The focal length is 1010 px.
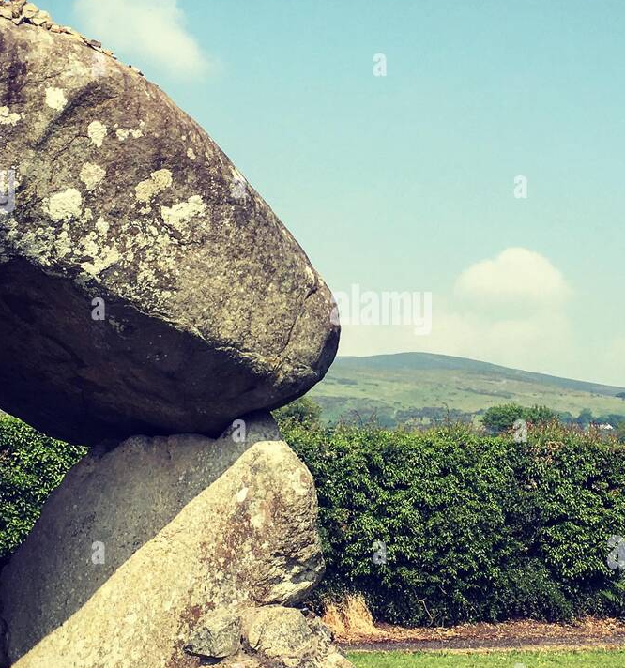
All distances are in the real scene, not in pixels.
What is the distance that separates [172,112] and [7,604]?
554 centimetres

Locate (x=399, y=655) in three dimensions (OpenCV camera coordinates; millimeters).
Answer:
(1693, 6257, 19530)

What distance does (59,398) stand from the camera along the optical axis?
443 inches

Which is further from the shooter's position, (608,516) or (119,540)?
(608,516)

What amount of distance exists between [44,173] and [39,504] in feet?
39.4

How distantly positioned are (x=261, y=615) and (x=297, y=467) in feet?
5.10

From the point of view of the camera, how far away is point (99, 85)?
9266 millimetres

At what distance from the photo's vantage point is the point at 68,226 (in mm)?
9037

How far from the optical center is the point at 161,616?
32.8 feet

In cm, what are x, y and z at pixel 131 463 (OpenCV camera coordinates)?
(-195, 142, 1114)

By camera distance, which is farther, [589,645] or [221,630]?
[589,645]

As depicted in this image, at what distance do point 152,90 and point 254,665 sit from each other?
5.43 metres

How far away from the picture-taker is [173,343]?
31.5 feet

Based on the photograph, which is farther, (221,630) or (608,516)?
(608,516)

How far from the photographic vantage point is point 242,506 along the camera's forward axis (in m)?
10.2

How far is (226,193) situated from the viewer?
9683mm

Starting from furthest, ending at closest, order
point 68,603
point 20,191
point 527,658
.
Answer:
point 527,658, point 68,603, point 20,191

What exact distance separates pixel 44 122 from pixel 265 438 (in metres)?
3.85

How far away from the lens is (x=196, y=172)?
31.3 feet

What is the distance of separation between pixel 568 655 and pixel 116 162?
1474 centimetres

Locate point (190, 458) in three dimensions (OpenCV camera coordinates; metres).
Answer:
(-1.27, 1.32, 10.78)

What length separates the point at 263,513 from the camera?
10180 mm

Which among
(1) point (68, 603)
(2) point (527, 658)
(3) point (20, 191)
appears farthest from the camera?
(2) point (527, 658)
